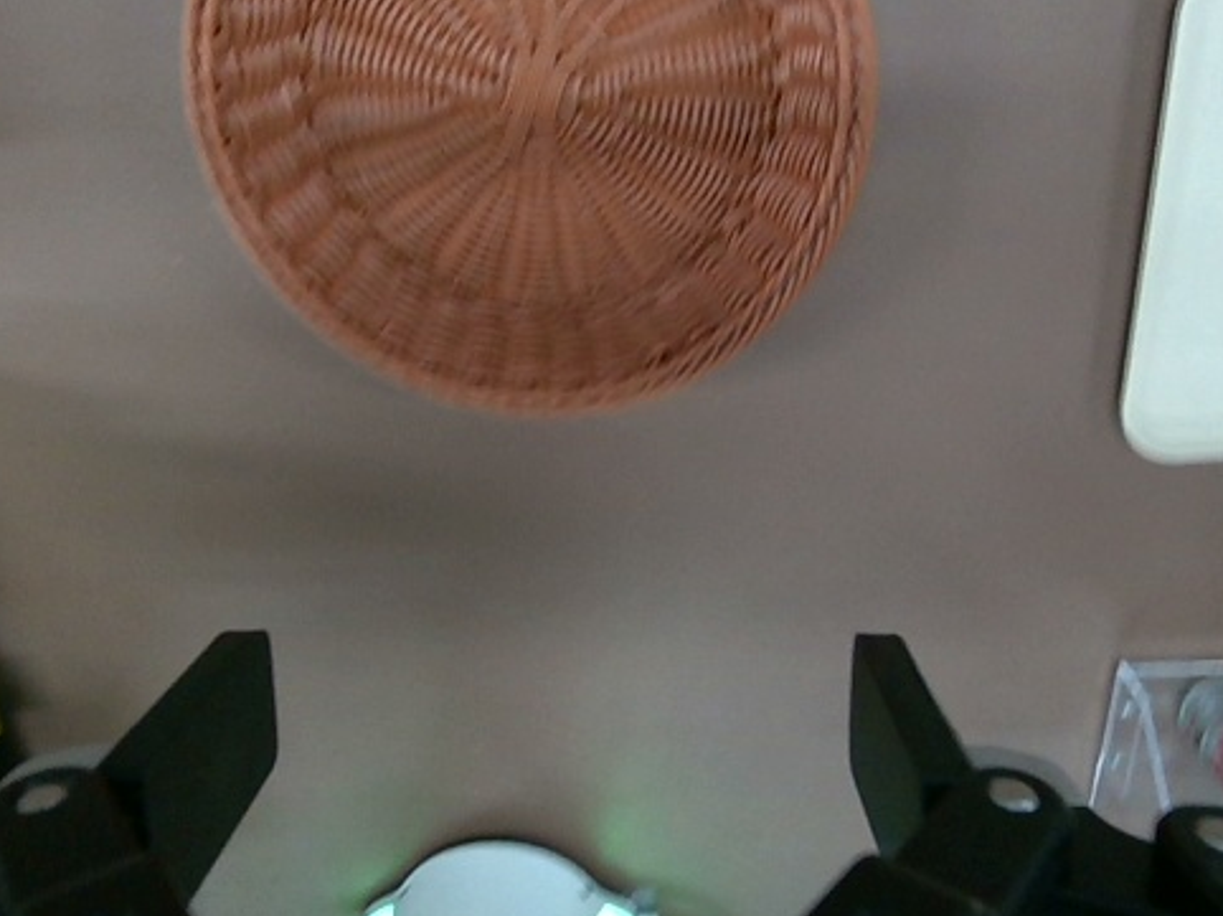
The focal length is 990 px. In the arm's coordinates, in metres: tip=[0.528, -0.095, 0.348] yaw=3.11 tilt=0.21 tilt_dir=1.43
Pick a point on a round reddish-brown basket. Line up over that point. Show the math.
Round reddish-brown basket: at (531, 72)
Spot straight below the gripper: (628, 192)
Offset right in the picture ≈ -0.043 m
Offset up in the picture ≈ 0.057 m
Picture right, in the arm's axes = (cos(yaw), sin(yaw)) = (cos(3.11), sin(3.11)) = (-1.000, 0.032)
Picture up, in the arm's axes = (-sin(yaw), cos(yaw)) = (-0.032, -1.000)
Move = offset right * picture right + offset up * picture up = -0.043 * (-1.000, 0.032) + 0.057 * (-0.032, -1.000) = (0.041, -0.058) m
Target = tip + move = (0.528, -0.095) + (0.041, -0.058) = (0.569, -0.153) m
Distance to move = sqrt(0.041^2 + (-0.058)^2) = 0.071 m
Lined up to begin with (within 0.02 m)? 0.071 >= 0.02, so no
